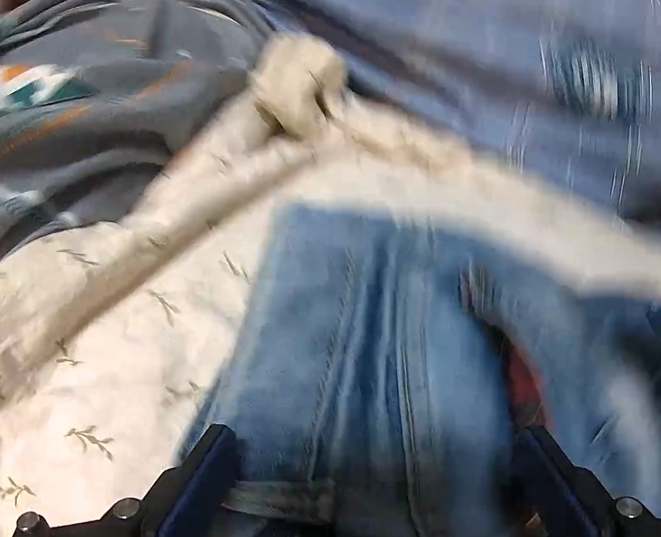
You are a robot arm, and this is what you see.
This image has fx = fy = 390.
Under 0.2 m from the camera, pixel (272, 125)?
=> nope
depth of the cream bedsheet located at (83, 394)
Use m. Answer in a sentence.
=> The cream bedsheet located at (83, 394) sits 0.150 m from the camera.
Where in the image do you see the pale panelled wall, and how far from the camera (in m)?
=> This image doesn't seem to have a pale panelled wall in it.
